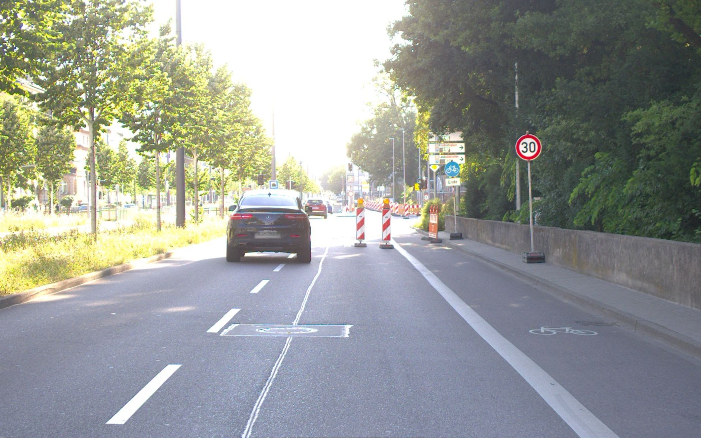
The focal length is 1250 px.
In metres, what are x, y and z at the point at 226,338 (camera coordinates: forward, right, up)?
(13.80, -1.35, -1.35)

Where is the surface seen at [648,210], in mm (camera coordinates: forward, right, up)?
(21478, 5162, 68)

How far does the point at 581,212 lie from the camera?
29.3 m

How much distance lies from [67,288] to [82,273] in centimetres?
242

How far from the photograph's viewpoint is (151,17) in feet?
98.2

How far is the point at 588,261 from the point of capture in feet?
79.7

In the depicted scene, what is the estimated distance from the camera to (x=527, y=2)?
3189 cm

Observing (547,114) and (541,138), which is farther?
(547,114)

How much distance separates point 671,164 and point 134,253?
1243 cm

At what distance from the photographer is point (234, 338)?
13.9 meters

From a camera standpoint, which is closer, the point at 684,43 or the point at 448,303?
the point at 448,303

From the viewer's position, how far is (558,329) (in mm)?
15295

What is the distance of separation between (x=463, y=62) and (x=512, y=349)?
29224 millimetres

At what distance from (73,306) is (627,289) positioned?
872 cm

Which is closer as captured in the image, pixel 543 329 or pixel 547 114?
pixel 543 329

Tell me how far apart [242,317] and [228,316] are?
0.18 meters

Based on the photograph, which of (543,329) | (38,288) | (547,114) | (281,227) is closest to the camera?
(543,329)

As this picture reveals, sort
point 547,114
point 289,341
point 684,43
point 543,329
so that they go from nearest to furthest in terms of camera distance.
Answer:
1. point 289,341
2. point 543,329
3. point 684,43
4. point 547,114

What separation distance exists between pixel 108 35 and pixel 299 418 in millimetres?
22108

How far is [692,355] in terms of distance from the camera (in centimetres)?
1278

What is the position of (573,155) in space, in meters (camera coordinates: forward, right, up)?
(30.45, 5.48, 1.43)

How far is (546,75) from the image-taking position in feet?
112

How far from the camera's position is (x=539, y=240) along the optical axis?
1225 inches
